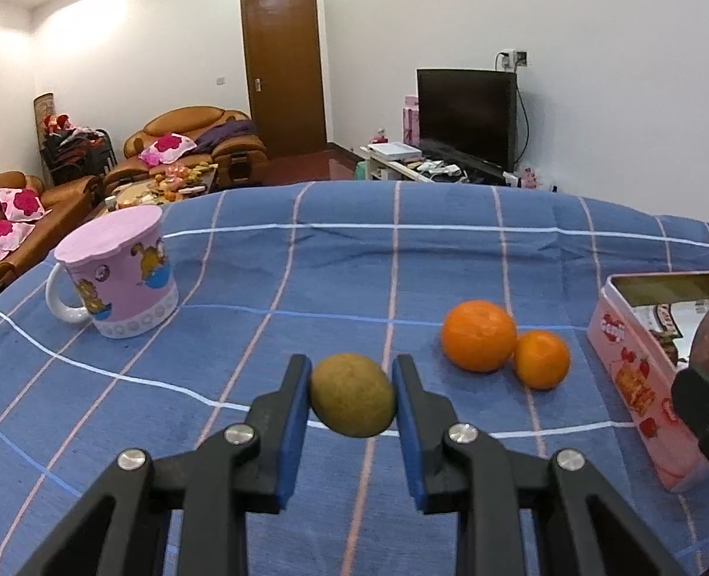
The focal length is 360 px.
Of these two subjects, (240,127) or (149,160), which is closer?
(149,160)

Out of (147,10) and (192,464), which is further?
(147,10)

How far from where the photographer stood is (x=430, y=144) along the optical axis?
1915 millimetres

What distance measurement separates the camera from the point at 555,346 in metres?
0.18

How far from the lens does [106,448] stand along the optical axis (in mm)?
158

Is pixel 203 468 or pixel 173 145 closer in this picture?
pixel 203 468

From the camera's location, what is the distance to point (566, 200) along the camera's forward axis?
0.29 meters

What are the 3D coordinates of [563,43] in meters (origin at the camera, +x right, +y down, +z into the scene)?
(0.840, -0.959, 1.006)

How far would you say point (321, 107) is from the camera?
12.983ft

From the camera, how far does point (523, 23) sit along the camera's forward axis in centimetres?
114.3

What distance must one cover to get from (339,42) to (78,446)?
4.09 metres

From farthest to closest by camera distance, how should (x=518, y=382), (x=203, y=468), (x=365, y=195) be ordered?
(x=365, y=195)
(x=518, y=382)
(x=203, y=468)

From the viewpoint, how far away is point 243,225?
33.0 cm

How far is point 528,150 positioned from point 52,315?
67.35 inches

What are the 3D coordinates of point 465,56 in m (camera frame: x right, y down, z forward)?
(0.610, -1.247, 1.598)

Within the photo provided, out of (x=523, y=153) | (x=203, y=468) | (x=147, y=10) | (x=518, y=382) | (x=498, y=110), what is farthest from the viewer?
(x=147, y=10)

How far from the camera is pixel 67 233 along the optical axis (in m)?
2.00

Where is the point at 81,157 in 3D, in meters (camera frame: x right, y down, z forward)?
(-2.791, -1.302, 2.725)

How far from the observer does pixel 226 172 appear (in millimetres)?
2931

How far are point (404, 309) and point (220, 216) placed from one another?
207 mm

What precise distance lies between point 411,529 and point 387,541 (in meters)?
0.01

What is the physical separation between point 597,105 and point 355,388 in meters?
1.45

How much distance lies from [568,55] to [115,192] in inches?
105.72
